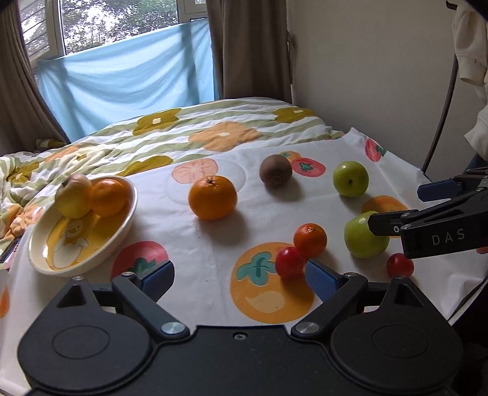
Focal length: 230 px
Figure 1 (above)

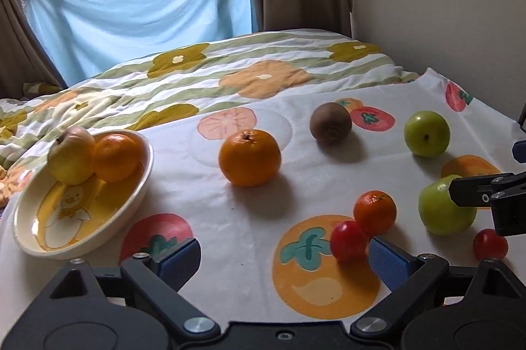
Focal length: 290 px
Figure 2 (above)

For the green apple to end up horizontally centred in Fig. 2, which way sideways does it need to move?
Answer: left
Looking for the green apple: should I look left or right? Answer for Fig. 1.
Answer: right
